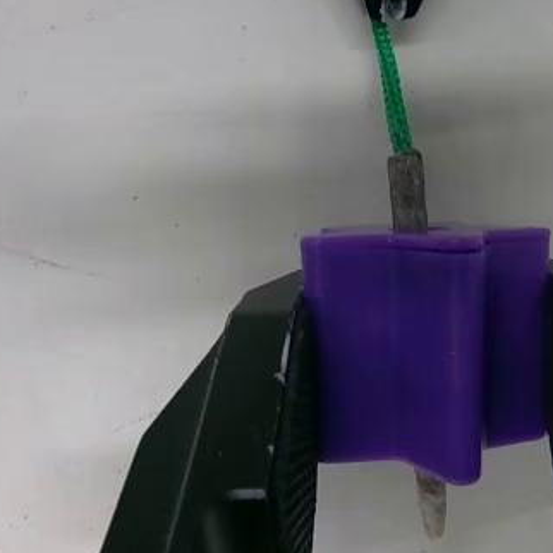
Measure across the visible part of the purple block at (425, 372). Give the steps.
Real size ≈ 2.9 cm
Endpoints: (425, 234), (425, 469)
Size in the image = 469 − 234 = 235 px
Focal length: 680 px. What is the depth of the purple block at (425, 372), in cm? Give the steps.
Distance from the camera = focal length × real size / size in the image = 680 × 2.9 / 235 = 8.4 cm
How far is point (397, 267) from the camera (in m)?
0.08
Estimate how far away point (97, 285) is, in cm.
10.3
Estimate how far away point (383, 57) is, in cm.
10.3
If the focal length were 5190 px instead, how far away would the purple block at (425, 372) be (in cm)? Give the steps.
Distance from the camera = focal length × real size / size in the image = 5190 × 2.9 / 235 = 64.0 cm
